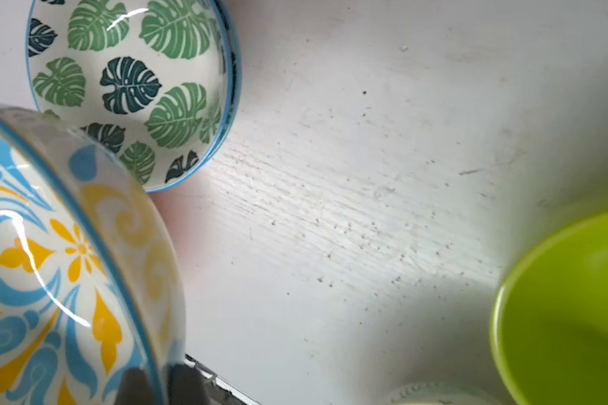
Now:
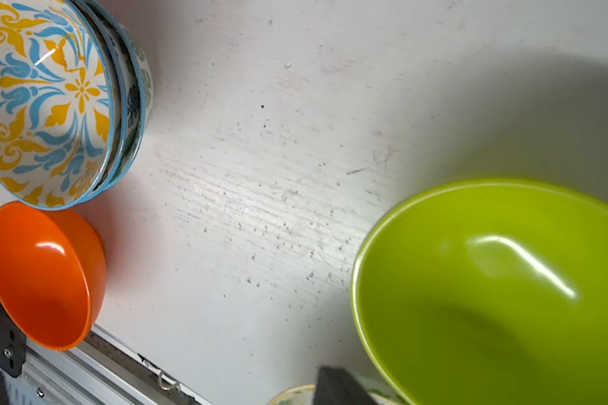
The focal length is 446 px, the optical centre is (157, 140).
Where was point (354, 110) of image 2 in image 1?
[479, 104]
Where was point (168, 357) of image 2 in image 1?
[210, 352]
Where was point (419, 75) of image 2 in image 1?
[568, 70]
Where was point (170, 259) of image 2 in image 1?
[226, 251]
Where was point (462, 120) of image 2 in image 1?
out of view
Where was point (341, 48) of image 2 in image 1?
[474, 33]
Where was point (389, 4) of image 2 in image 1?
out of view
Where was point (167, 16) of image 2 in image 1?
out of view
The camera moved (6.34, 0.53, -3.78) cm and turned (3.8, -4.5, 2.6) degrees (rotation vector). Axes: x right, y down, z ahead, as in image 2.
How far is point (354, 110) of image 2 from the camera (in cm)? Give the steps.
Match in image 1: (479, 104)
Lens distortion: small
Without the rotation = (479, 104) rotated by (-3.8, 4.5, -2.6) degrees = (533, 116)
Parallax in x = 533 - 354 = 179 px
Pixels from centre = 533 - 157 = 376 px
Depth = (focal length * move right - pixels from centre * move ahead) / parallax = (446 * 6.34 - 376 * (-3.78)) / 179 = (2827.64 - (-1421.28)) / 179 = 4248.92 / 179 = 23.7 cm
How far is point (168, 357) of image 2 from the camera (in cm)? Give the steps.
Match in image 1: (210, 352)
Lens distortion: small, but non-square pixels can throw off triangulation
Depth by eye ≈ 34.9 cm
